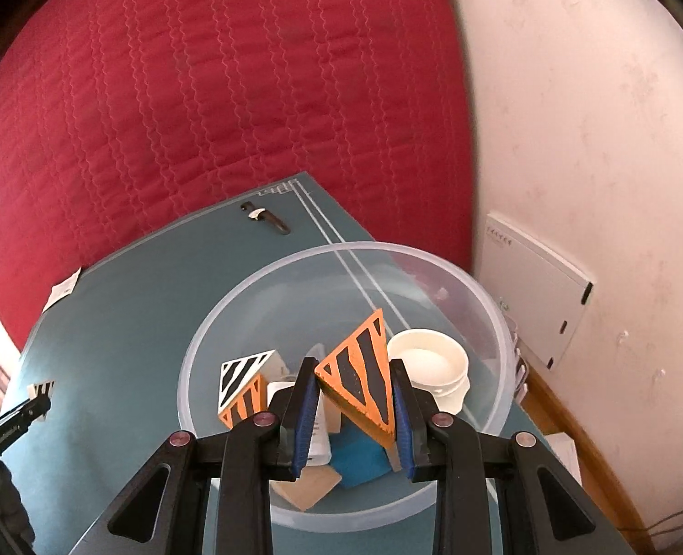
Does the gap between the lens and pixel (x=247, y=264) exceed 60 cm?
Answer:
Nope
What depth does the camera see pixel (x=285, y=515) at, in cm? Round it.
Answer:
9
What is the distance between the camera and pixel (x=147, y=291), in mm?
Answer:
345
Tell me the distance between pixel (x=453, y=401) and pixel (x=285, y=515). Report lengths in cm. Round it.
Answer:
11
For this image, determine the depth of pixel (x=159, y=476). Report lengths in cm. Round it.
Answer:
5
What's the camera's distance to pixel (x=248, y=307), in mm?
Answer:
238
